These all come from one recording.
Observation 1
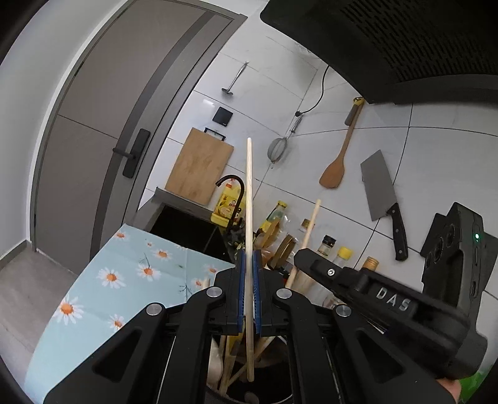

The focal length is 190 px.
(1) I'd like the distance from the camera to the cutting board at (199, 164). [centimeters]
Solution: 98.4
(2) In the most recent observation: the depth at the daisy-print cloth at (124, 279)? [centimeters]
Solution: 30.9
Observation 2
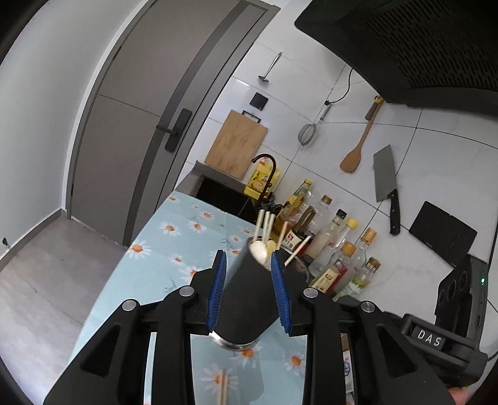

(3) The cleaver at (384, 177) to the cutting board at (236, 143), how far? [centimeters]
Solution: 85.4
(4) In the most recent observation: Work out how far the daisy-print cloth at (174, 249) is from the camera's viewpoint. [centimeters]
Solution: 40.5
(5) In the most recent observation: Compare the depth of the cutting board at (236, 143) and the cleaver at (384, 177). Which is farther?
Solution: cutting board
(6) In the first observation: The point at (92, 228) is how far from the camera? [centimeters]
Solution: 91.6
